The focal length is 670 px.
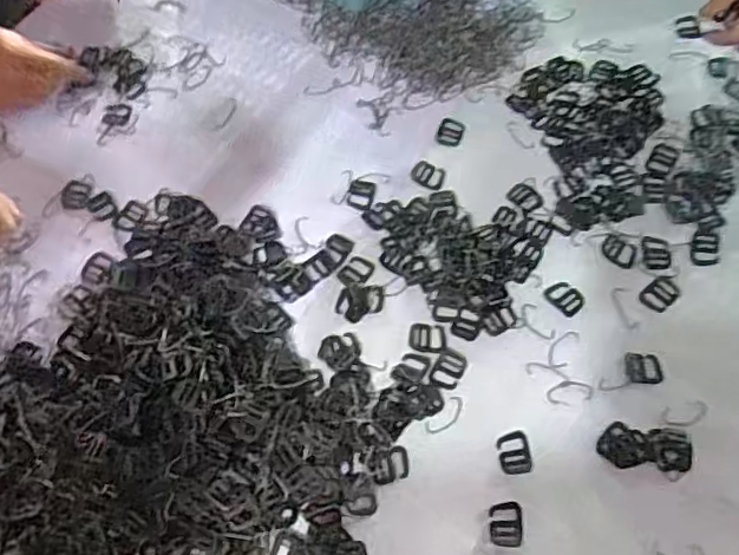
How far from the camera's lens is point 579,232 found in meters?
0.629

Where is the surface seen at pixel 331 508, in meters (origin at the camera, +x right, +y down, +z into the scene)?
(-0.030, 0.179, 0.521)

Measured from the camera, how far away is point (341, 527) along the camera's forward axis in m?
0.518

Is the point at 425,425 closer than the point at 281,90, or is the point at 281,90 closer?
the point at 425,425

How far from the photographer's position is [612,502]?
0.526 meters

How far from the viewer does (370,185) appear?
26.11 inches

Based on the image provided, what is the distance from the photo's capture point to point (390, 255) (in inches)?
24.64

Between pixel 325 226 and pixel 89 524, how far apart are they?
0.324 m

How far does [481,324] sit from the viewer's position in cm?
59.1

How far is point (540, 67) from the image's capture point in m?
0.719

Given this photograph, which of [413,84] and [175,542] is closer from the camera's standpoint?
[175,542]

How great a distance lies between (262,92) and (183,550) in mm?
467

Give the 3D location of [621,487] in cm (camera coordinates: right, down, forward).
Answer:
(19.9, 16.6, 53.0)

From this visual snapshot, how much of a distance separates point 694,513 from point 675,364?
119 millimetres

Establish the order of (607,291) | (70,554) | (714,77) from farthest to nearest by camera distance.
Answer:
1. (714,77)
2. (607,291)
3. (70,554)

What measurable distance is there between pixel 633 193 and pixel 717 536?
1.015 ft

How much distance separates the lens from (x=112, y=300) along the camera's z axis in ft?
2.001

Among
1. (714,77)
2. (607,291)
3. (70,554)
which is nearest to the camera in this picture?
(70,554)

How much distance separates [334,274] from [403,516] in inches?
8.74

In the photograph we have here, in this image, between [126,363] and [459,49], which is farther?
[459,49]

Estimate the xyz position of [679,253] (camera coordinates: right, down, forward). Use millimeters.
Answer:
(284, -22, 614)

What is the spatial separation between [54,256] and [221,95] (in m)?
0.245

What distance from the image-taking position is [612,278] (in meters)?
0.608
